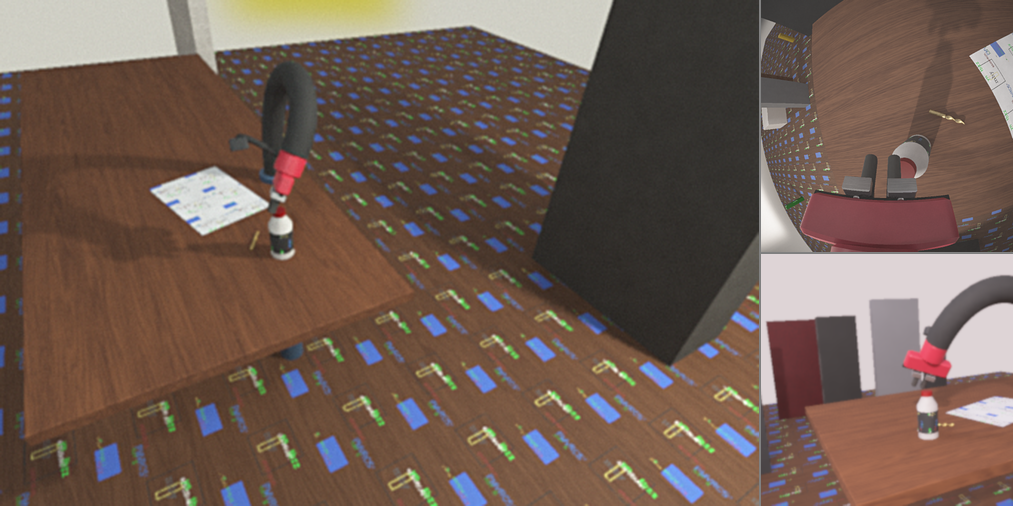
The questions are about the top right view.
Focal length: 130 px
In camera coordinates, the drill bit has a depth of 231 mm.
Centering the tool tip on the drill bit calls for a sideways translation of 111 mm to the right.
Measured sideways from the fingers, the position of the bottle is 38 mm to the right.
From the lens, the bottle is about 161 mm away.
